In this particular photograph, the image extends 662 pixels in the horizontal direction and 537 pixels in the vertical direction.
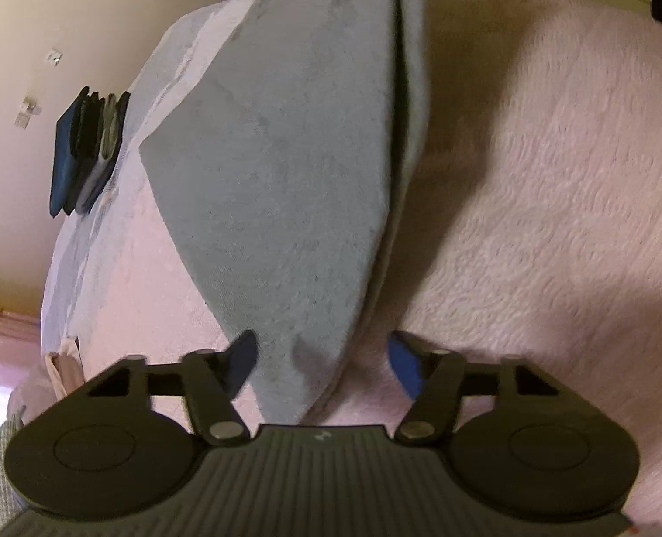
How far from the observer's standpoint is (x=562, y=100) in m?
0.128

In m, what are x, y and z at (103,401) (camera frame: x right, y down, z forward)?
(-0.055, 0.032, 0.061)

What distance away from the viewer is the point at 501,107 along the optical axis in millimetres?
151

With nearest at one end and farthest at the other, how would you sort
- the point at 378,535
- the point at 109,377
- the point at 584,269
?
the point at 378,535 → the point at 109,377 → the point at 584,269

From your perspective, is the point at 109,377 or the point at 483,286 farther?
the point at 483,286

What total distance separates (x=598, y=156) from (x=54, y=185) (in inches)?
35.83

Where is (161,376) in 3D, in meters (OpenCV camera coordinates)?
(-0.050, 0.032, 0.085)

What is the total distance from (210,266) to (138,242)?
0.228m

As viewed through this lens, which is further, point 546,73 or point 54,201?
point 54,201

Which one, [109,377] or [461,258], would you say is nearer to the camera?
[109,377]

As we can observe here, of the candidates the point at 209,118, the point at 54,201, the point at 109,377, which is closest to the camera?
the point at 109,377

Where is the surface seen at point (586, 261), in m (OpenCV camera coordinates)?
(0.112, -0.003, 0.114)

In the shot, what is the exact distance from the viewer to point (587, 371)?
10.5cm

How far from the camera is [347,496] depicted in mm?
47

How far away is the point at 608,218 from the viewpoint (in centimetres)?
10.8

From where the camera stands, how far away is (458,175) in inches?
6.35

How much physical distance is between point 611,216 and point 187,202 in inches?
12.14

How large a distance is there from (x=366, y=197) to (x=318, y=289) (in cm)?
5.5

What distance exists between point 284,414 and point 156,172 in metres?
0.303

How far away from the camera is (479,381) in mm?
89

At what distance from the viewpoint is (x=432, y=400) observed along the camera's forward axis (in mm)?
75

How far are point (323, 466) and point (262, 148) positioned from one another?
0.748 ft

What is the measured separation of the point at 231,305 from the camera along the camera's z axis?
22.0cm
